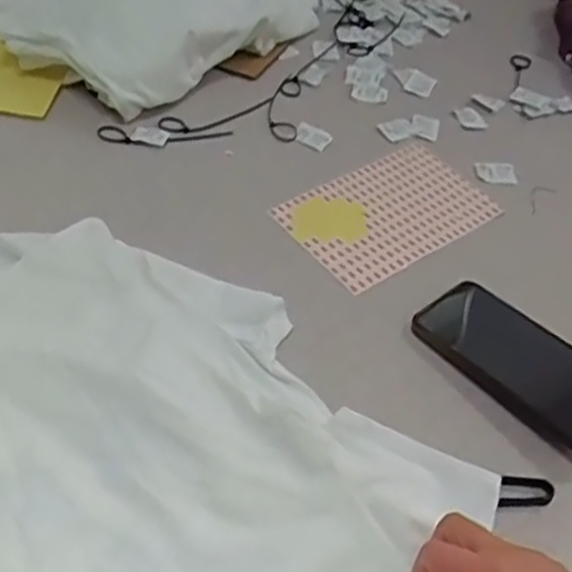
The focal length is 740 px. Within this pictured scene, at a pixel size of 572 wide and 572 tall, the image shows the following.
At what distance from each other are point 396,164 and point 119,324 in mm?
353

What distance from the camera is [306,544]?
18.44 inches

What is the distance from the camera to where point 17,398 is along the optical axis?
51.9 centimetres

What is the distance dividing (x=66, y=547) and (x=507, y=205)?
0.52 meters

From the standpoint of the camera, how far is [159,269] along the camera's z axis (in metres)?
0.61

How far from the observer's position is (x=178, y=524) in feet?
1.55

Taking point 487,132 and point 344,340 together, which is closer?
point 344,340

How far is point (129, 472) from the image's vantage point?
489 mm

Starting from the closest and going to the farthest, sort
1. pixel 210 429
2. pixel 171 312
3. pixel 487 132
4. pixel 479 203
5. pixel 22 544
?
1. pixel 22 544
2. pixel 210 429
3. pixel 171 312
4. pixel 479 203
5. pixel 487 132

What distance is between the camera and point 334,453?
50.2 cm

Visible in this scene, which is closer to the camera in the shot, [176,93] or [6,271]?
[6,271]

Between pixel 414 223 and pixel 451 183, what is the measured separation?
75 mm

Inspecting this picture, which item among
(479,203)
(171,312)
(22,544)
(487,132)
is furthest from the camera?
(487,132)

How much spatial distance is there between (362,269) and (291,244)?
0.07 m

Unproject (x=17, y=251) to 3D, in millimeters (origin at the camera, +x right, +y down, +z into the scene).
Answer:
(-220, -28, 601)

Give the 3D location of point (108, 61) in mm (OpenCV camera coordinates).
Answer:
(-189, -240, 779)

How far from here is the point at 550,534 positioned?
50.3cm

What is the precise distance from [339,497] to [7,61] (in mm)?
615

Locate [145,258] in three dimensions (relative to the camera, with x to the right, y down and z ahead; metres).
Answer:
(-0.117, -0.023, 0.613)

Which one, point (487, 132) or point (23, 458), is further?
point (487, 132)

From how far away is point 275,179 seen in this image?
0.73 metres

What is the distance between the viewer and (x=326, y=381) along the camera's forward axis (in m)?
0.57

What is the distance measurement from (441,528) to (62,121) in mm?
546
